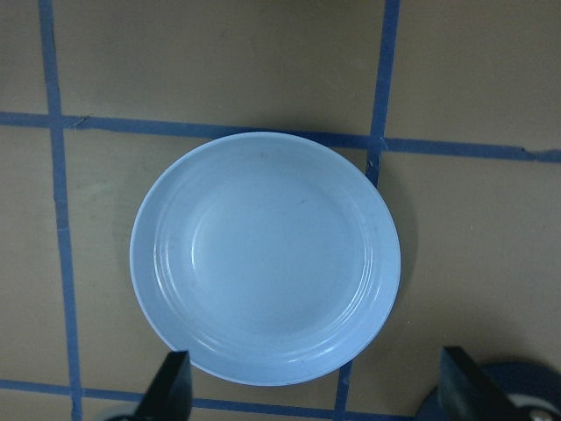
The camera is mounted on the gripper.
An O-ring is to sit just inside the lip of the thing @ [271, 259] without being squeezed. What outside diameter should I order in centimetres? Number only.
19.2
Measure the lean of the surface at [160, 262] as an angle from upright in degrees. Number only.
65
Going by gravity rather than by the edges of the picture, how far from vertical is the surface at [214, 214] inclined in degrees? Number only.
88
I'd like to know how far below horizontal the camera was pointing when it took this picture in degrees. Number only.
74
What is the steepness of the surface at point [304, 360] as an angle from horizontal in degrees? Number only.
28
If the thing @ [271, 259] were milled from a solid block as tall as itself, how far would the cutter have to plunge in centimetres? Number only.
2.1
